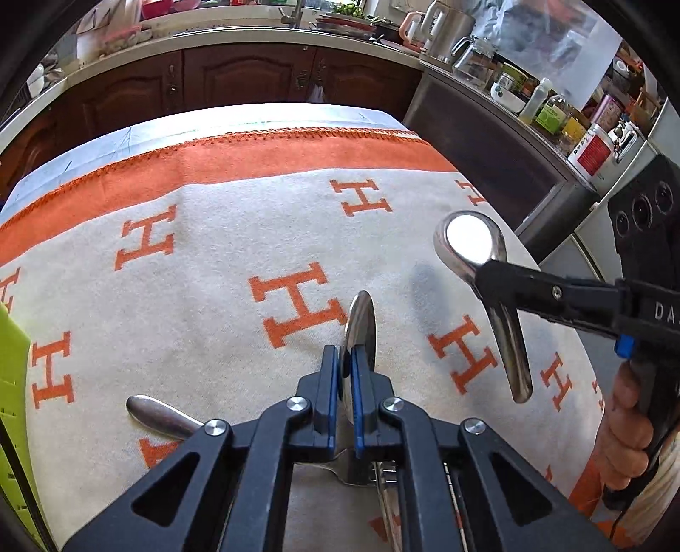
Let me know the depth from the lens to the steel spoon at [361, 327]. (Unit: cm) roughly 13.1 cm
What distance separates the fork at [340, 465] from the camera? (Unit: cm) roughly 10.3 cm
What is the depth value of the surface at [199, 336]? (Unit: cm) roughly 12.1 cm
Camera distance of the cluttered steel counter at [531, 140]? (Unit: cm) roughly 41.0 cm
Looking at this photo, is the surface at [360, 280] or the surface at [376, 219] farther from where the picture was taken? the surface at [376, 219]
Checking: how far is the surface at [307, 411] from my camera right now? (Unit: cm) roughly 7.7 cm
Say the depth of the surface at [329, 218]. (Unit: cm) roughly 18.9 cm
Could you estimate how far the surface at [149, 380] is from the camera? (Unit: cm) roughly 10.0 cm
